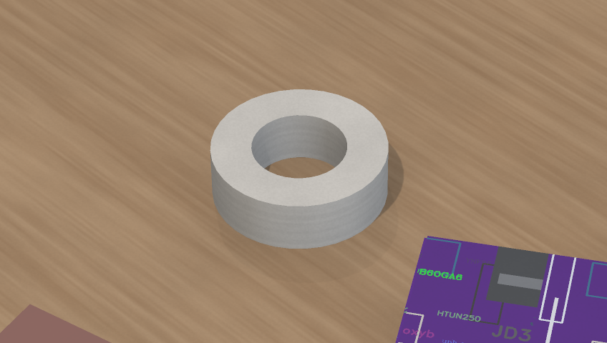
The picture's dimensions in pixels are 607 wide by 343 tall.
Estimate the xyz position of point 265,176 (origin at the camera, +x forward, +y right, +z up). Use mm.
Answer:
(765, -12, -2)

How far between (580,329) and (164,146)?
0.580ft

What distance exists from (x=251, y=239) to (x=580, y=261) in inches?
4.46

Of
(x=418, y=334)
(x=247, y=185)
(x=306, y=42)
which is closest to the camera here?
(x=418, y=334)

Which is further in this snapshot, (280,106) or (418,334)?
(280,106)

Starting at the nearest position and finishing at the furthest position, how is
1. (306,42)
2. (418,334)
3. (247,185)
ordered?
(418,334), (247,185), (306,42)

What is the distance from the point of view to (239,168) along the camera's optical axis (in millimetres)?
768

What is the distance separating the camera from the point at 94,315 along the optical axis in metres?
0.745

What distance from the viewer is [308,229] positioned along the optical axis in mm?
761

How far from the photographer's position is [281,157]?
79.9cm

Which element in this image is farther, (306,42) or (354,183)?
(306,42)

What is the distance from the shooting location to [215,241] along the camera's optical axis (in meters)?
0.770

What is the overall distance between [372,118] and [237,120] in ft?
0.150

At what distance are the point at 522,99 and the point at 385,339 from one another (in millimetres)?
128

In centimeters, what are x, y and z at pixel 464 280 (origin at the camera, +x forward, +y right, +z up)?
(71.8, 5.0, -3.4)

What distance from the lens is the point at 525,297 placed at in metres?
0.712

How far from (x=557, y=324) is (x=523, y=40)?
0.172m

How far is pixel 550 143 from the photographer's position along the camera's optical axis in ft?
2.639

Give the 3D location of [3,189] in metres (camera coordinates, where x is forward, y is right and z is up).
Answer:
(0.790, -0.102, -0.006)

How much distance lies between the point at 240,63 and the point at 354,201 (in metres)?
0.100

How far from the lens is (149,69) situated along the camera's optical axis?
0.837 m

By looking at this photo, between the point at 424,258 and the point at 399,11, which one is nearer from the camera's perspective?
the point at 424,258

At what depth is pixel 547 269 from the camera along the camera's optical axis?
0.721 m
